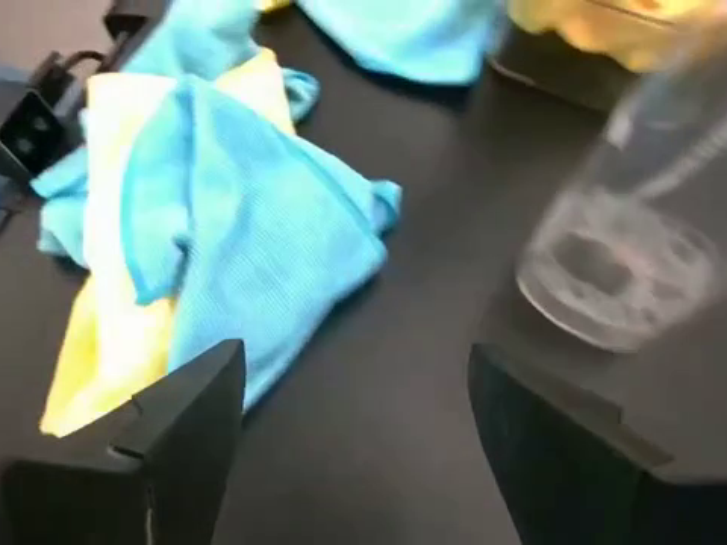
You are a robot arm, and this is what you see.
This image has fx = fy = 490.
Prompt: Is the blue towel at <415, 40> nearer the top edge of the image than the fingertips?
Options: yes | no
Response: yes

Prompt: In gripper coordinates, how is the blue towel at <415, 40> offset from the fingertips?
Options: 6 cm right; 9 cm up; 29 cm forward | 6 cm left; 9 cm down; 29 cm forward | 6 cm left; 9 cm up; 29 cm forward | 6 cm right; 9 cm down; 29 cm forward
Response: 6 cm right; 9 cm up; 29 cm forward

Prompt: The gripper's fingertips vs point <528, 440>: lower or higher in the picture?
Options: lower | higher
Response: higher

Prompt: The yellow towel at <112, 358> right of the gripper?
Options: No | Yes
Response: No

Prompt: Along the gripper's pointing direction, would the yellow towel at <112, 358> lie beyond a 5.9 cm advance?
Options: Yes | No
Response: Yes

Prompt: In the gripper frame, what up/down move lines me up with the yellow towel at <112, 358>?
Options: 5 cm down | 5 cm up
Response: 5 cm down

